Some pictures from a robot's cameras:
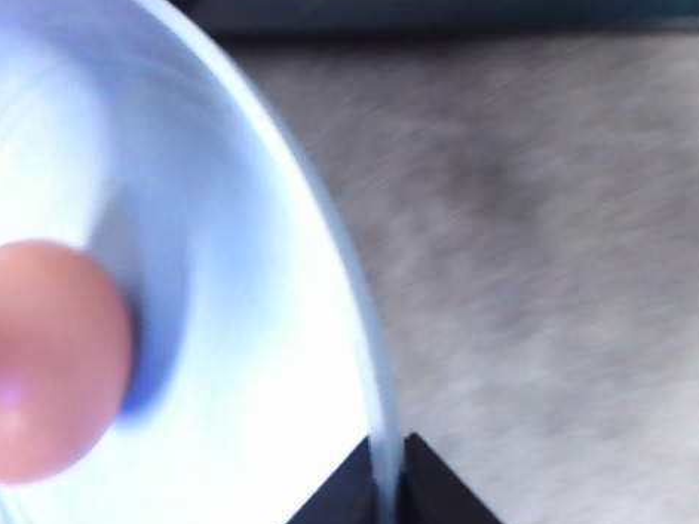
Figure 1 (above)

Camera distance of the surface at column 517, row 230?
~182 millimetres.
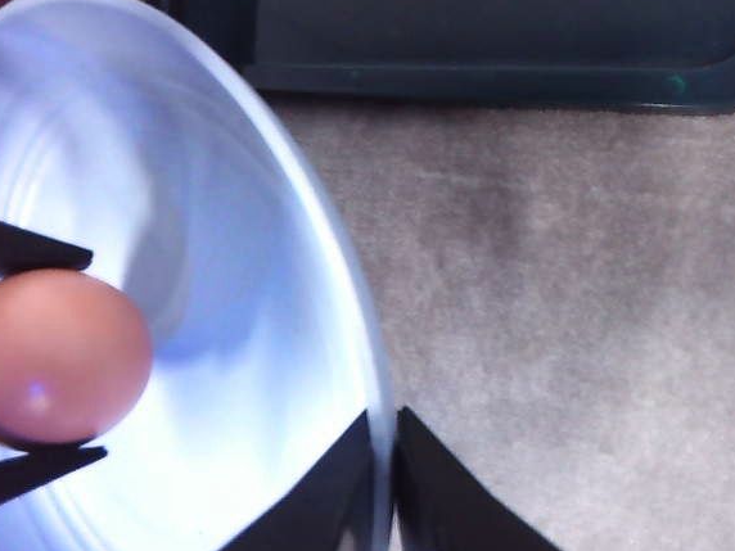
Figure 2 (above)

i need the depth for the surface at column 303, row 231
~136 millimetres.
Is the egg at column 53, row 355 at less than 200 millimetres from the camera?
Yes.
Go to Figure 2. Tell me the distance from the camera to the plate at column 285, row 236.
~141 millimetres.
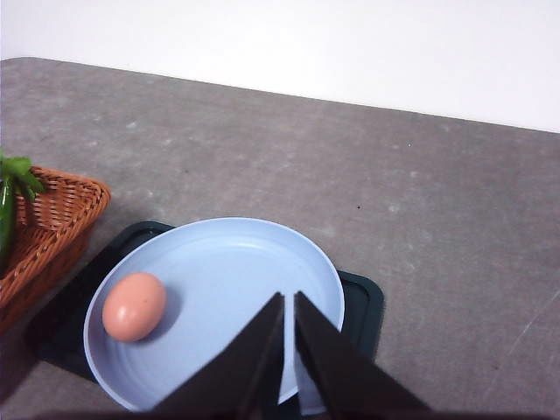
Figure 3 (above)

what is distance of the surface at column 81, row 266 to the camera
~382 millimetres.
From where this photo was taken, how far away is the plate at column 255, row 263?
~373 millimetres.
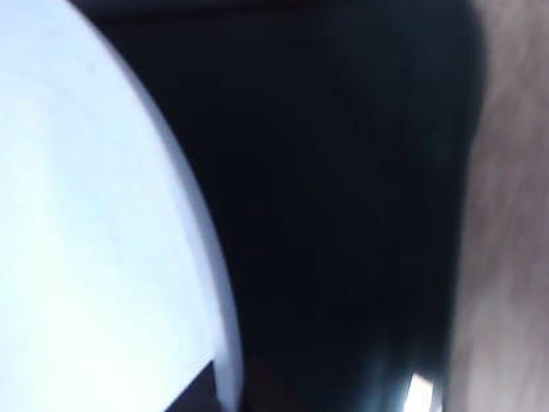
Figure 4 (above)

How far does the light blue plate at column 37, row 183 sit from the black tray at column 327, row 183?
~75 millimetres.
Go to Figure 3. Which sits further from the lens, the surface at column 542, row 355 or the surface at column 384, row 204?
The surface at column 384, row 204.
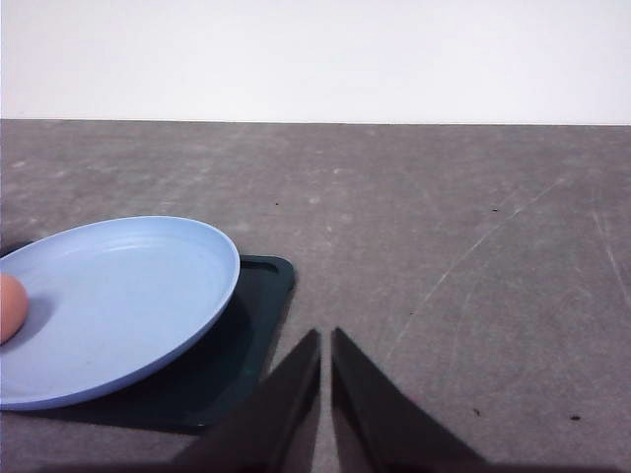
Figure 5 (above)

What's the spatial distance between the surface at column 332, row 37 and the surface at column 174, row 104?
~283 millimetres.
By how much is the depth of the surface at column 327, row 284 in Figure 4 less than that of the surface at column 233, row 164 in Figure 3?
398 millimetres.
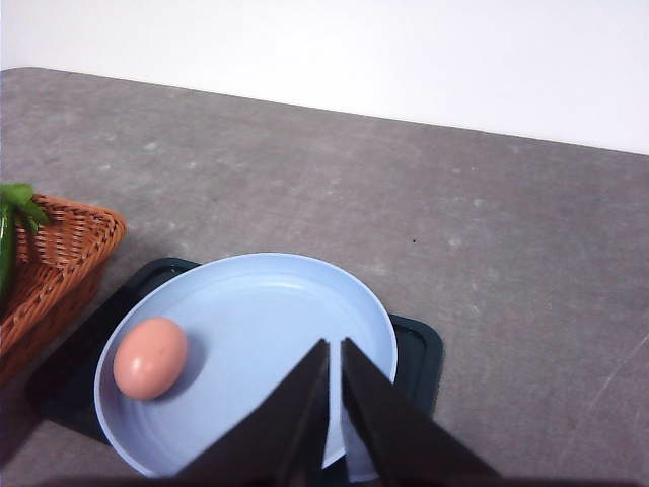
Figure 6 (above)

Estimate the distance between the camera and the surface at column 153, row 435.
~284 millimetres.
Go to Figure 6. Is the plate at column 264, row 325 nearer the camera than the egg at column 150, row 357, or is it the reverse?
The egg.
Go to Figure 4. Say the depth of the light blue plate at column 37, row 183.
~151 millimetres.
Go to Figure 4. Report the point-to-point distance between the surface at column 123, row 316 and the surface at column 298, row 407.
~60 millimetres.
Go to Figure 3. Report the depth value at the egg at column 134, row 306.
~290 millimetres.
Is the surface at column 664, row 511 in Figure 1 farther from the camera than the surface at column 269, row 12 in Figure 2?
No.
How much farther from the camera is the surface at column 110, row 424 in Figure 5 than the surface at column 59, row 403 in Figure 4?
88 millimetres.
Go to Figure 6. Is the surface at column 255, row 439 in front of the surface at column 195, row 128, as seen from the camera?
Yes.
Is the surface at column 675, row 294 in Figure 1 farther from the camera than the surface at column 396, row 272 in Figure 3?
No.
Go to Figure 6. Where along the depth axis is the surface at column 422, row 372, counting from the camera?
~331 millimetres.
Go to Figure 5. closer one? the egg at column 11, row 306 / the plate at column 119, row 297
The egg.
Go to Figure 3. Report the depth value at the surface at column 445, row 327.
~335 millimetres.
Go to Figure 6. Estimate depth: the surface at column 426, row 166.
~584 millimetres.
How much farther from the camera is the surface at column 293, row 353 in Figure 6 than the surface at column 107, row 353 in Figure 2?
191 millimetres.
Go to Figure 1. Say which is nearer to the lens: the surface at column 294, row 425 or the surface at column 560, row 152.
The surface at column 294, row 425.
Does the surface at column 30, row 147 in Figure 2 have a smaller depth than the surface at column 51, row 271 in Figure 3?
Yes.
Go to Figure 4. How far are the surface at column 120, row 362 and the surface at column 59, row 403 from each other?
~31 millimetres.
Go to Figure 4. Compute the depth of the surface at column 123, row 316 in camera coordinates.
~142 millimetres.
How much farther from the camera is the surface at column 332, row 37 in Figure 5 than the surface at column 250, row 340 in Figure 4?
513 millimetres.
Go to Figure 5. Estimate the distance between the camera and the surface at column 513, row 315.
~319 millimetres.
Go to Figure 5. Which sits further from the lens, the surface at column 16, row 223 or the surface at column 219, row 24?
The surface at column 219, row 24.
